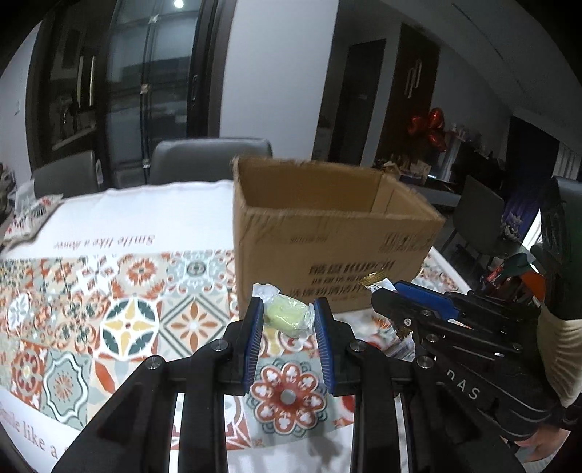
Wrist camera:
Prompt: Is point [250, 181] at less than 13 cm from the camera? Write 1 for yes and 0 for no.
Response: 0

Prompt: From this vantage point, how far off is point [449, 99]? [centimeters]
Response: 188.0

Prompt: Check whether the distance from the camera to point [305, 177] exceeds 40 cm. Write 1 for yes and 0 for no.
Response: 0

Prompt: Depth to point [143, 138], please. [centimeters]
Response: 108.3

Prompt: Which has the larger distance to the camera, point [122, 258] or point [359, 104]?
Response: point [359, 104]

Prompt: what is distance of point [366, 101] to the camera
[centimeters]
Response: 231.1

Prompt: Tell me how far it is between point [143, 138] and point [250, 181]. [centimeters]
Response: 132.7

